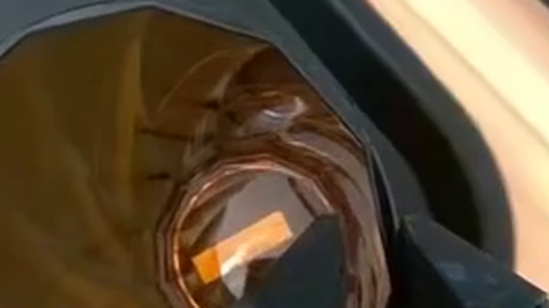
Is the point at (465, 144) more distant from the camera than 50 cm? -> Nope
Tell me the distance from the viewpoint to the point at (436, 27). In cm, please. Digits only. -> 22.3
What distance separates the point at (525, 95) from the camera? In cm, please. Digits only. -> 21.7
